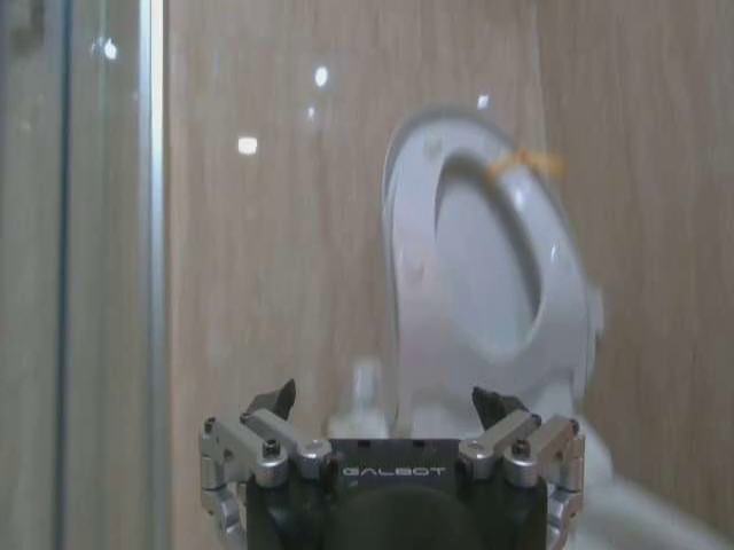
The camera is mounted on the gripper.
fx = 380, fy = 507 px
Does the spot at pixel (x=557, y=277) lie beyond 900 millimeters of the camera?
Nope
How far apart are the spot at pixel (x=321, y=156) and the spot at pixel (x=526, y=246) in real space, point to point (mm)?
506
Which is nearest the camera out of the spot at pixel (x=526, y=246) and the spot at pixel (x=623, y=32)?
spot at pixel (x=526, y=246)
